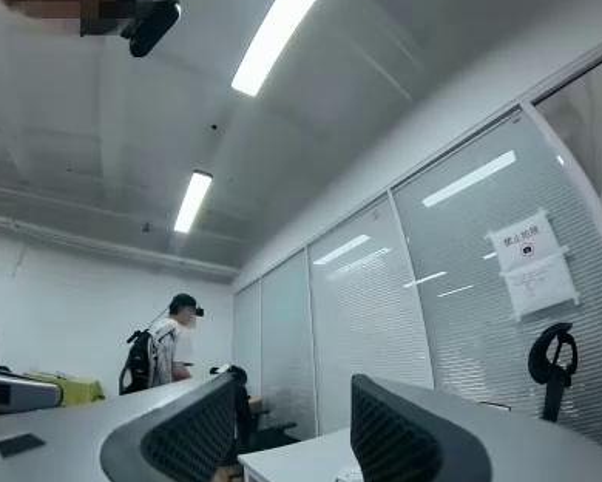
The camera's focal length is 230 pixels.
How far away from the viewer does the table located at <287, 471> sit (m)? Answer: Close to 0.66 m.
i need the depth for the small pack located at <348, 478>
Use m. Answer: 0.59 m from the camera.
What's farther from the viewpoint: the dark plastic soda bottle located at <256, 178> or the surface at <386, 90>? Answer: This photo doesn't show any dark plastic soda bottle.
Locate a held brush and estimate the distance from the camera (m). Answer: I don't see any held brush in this image.
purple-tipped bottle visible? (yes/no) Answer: no
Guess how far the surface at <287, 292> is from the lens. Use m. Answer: I'd say 2.67 m.
